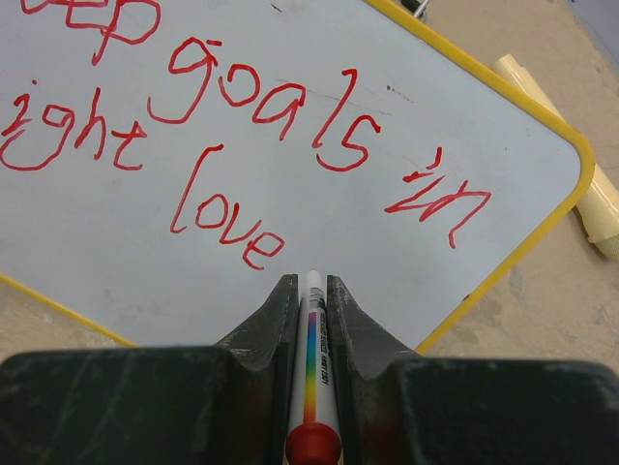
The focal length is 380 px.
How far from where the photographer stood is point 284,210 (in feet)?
0.684

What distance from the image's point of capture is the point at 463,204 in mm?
194

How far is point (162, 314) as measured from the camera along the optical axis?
0.249m

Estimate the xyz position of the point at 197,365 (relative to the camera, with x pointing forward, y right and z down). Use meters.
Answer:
(0.034, -0.011, 0.011)

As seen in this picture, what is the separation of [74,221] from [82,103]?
2.83 inches

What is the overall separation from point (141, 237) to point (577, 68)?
1.609 ft

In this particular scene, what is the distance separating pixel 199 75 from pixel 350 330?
0.156 meters

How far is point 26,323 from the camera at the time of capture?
0.291 meters

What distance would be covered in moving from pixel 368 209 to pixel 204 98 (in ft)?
0.333

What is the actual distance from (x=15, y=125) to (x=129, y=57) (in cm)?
8.3

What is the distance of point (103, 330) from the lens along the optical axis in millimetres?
260

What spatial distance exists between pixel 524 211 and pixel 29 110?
271 mm

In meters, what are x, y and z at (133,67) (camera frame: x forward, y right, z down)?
(0.191, -0.093, -0.087)

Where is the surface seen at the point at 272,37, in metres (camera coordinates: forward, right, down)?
(0.177, -0.021, -0.094)

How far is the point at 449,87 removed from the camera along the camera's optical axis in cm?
17.4

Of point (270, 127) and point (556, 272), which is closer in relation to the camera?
point (270, 127)

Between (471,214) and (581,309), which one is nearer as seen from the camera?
(471,214)

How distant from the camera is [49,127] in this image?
8.26 inches

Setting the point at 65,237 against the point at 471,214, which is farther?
the point at 65,237

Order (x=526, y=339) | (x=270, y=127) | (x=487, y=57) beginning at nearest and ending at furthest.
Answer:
(x=270, y=127), (x=526, y=339), (x=487, y=57)

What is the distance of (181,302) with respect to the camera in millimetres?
243

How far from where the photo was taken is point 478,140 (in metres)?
0.181

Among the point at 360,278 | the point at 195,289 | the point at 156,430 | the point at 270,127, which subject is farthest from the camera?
the point at 195,289
